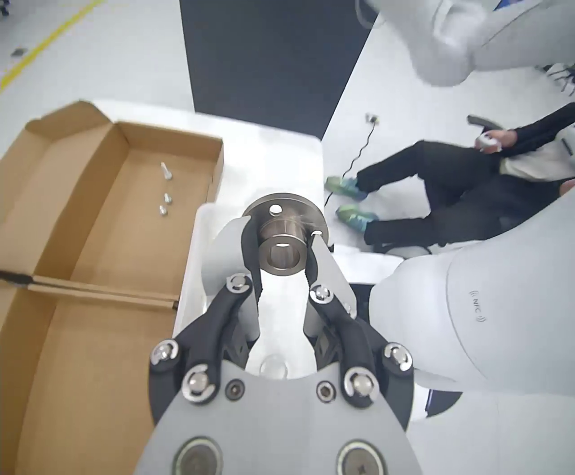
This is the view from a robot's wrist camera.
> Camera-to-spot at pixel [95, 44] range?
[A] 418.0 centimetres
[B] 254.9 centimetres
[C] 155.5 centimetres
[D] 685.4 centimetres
C
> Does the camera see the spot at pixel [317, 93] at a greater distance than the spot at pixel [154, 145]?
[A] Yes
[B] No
A
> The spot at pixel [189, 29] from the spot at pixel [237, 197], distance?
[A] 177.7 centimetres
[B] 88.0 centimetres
B
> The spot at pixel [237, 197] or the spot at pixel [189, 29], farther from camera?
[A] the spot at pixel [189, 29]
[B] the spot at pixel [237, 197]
A
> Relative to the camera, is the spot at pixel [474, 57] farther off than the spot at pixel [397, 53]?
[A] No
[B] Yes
A
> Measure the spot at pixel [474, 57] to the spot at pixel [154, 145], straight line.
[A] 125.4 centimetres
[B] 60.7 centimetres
B
